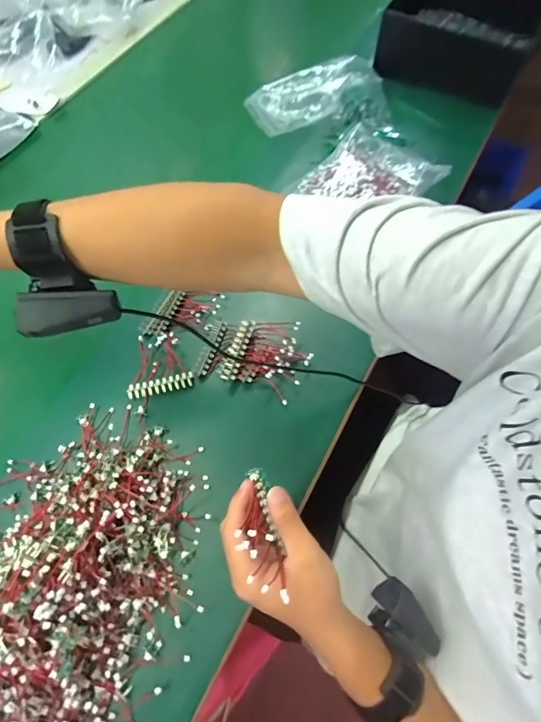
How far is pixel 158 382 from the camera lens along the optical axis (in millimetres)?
454

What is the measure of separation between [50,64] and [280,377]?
0.819 m

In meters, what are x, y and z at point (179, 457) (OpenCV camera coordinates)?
(-0.096, 0.102, 0.425)

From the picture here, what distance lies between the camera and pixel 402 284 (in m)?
0.248

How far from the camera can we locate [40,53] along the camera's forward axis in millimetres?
775

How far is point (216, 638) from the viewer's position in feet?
1.194

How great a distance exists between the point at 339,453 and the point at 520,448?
259 mm

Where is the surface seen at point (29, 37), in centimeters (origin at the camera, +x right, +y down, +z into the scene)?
(-46.1, -61.7, 76.6)

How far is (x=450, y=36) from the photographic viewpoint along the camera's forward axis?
0.703m

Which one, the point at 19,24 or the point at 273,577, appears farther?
the point at 19,24

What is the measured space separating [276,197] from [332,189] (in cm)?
29.2

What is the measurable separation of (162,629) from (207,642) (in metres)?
0.042

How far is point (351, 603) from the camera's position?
0.477 meters

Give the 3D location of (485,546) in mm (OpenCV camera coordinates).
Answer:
(154, 133, 288)

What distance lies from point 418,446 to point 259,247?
0.269 m

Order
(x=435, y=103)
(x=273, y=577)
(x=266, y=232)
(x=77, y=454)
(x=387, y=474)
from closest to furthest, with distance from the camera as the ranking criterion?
(x=266, y=232)
(x=273, y=577)
(x=77, y=454)
(x=387, y=474)
(x=435, y=103)

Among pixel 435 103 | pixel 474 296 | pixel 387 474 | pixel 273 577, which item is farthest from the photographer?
pixel 435 103

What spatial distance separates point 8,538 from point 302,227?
36.7cm

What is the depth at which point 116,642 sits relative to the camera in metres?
0.347

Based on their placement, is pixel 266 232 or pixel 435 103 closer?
pixel 266 232

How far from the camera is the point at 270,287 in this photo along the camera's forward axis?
30.3 cm

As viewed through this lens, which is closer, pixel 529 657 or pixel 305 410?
pixel 529 657

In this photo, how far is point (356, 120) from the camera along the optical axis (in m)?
0.663
